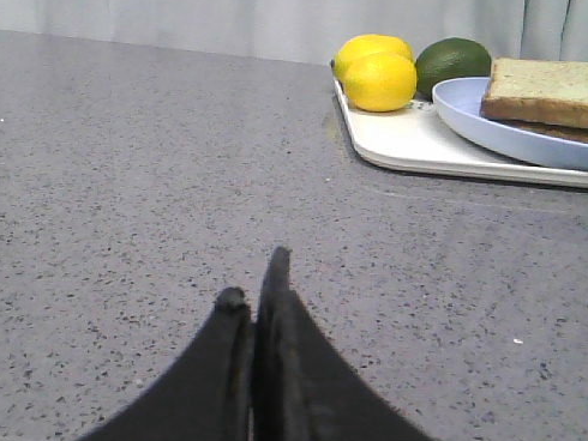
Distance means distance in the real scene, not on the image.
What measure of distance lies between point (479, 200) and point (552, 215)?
46 mm

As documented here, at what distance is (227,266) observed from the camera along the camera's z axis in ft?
0.962

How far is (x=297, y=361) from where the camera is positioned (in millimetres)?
89

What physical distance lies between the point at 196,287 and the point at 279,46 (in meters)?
0.553

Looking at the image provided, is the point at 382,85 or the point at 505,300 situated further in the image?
the point at 382,85

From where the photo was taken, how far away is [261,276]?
289 millimetres

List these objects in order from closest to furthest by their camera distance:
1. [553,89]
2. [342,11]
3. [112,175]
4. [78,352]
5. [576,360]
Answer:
[78,352]
[576,360]
[112,175]
[553,89]
[342,11]

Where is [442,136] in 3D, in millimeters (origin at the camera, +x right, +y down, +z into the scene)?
(132, -76, 531)

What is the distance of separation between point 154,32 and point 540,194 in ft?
1.714

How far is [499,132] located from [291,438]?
1.363 ft

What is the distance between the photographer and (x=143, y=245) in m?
0.303

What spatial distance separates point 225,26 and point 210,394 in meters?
0.726

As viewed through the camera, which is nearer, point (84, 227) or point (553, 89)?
point (84, 227)

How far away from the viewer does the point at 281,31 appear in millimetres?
754

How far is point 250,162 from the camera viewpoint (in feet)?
1.385

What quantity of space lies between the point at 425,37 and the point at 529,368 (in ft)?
1.955

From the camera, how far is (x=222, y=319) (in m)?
0.103

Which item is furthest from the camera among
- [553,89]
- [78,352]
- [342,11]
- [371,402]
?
[342,11]

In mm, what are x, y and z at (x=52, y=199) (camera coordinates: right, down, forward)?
(-140, -12, 336)

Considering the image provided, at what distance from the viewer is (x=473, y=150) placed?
19.65 inches

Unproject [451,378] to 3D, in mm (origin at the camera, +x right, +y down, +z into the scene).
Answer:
(62, 62, 238)

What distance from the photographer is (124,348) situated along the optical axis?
0.755 ft

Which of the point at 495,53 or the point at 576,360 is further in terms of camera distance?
the point at 495,53
